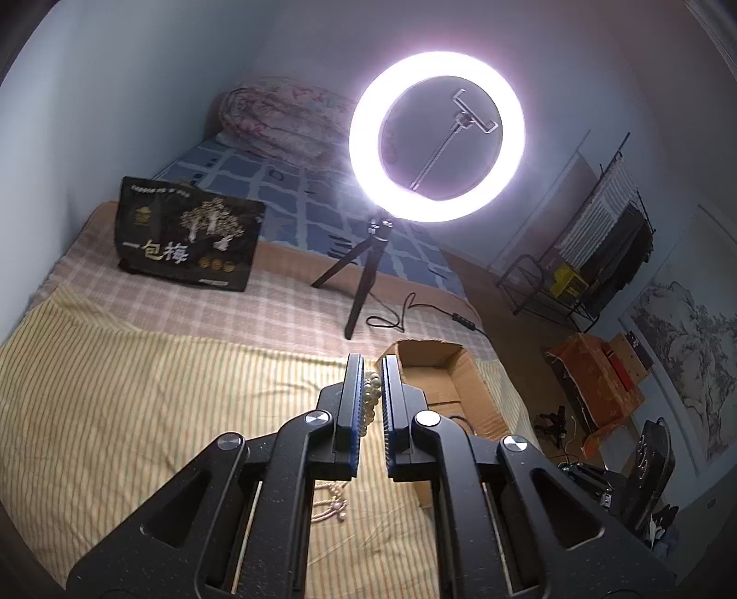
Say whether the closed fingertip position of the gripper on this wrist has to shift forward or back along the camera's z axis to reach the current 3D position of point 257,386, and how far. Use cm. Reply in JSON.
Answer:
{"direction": "forward", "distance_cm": 19.7}

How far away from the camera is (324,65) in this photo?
1052mm

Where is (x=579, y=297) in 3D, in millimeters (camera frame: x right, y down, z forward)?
(1887, 57, 2049)

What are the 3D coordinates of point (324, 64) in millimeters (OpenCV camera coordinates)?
(-225, -1109, 1048)

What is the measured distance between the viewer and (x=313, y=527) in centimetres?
22.6

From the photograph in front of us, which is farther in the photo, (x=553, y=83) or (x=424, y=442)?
(x=553, y=83)

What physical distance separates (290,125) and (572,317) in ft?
11.267

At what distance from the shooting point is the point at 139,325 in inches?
11.21

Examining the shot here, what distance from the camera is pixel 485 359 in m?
0.626

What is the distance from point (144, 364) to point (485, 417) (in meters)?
0.520

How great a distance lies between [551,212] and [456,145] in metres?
2.186

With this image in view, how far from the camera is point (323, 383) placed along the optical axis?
382 mm

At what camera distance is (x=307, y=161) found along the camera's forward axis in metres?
1.022

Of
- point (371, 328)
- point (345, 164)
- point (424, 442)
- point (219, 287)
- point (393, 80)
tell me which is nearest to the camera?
point (424, 442)

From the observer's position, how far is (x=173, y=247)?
0.341 meters

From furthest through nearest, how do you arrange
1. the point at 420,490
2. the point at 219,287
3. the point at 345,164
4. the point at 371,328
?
the point at 345,164 → the point at 371,328 → the point at 219,287 → the point at 420,490

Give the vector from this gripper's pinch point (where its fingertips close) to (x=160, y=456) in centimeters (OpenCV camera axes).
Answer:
(-22.0, 13.9, 6.8)

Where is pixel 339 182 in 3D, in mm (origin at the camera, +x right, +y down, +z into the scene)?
(-126, -452, 1117)

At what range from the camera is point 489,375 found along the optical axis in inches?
22.90

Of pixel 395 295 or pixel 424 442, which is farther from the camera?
pixel 395 295

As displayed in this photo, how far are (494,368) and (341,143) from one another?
3.098ft

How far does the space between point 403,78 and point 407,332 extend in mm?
455

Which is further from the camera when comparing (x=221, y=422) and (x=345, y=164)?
(x=345, y=164)

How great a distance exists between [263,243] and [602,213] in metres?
2.249

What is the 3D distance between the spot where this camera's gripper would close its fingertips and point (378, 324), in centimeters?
41.6

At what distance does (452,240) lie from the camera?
206.2 cm

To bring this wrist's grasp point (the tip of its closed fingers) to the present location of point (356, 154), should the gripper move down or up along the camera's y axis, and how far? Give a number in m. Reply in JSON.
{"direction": "up", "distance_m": 0.204}
